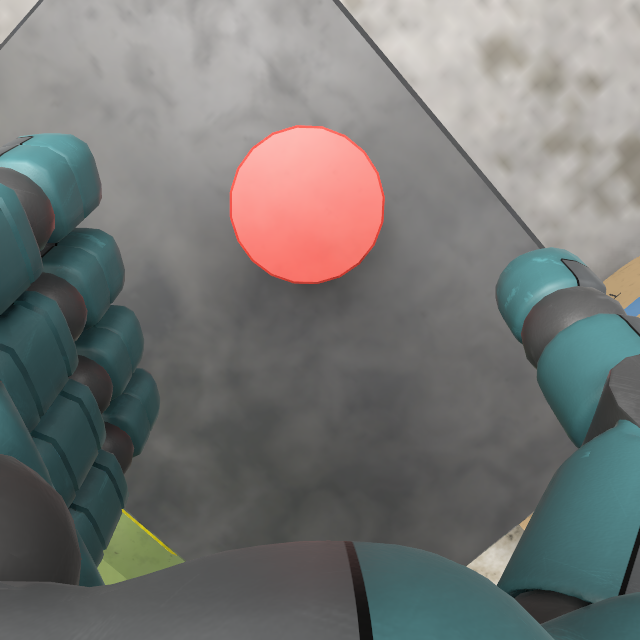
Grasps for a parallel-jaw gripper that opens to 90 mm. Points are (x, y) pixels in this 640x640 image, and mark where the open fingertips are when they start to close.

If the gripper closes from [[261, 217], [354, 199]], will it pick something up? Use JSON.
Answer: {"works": false, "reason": "too_narrow"}

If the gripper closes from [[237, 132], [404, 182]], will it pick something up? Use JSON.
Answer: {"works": true}

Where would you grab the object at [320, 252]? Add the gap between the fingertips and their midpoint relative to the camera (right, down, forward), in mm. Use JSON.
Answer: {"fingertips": [[229, 243], [388, 170]], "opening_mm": 90, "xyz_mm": [-6, -58, 268]}

